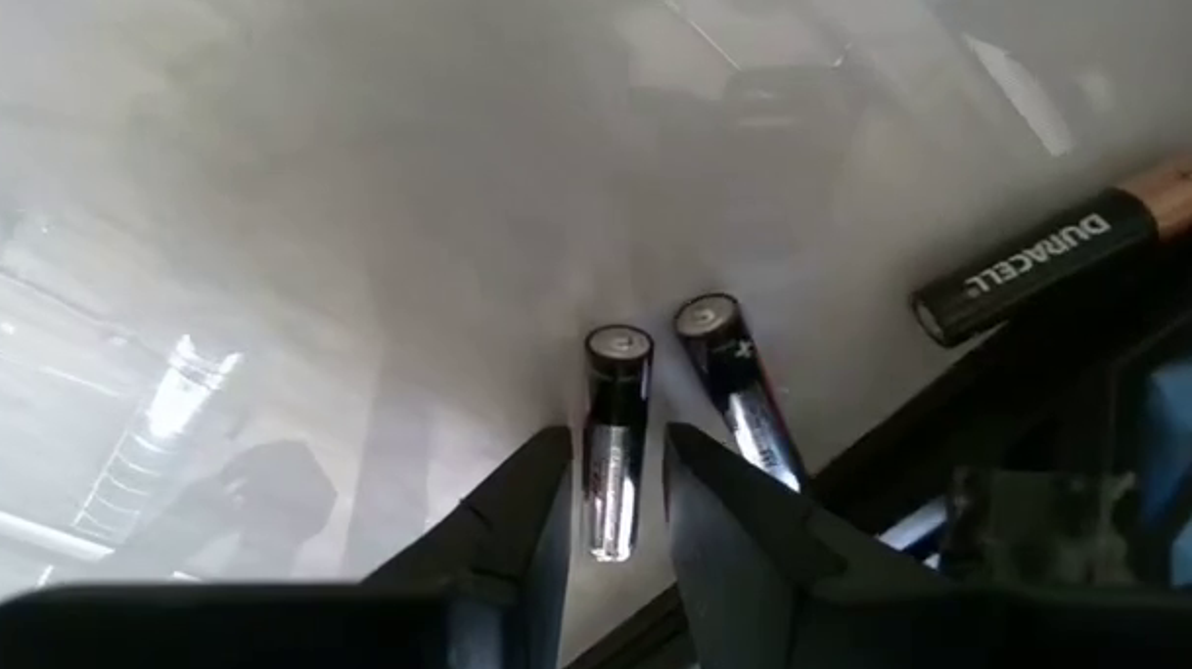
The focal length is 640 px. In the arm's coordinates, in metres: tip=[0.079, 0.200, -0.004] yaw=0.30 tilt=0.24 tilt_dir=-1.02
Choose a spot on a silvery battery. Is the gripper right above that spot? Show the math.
Silvery battery: at (609, 460)
Going straight down, the gripper lands at: (624, 450)
Gap right in the picture ≈ -0.003 m
Gap up in the picture ≈ -0.001 m
Picture right, in the arm's axes = (cos(yaw), sin(yaw)) = (cos(0.30), sin(0.30)) = (0.955, 0.296)
Picture up, in the arm's axes = (-sin(yaw), cos(yaw)) = (-0.296, 0.955)
Move = gap right × picture right + gap up × picture up = -0.003 × (0.955, 0.296) + (-0.001) × (-0.296, 0.955) = (-0.003, -0.002) m
Target = tip + move = (0.079, 0.200) + (-0.003, -0.002) = (0.076, 0.198) m
Distance to move = √((-0.003)² + (-0.002)²) = 0.004 m
Lined up (within 0.02 m)? 0.004 < 0.02, so yes
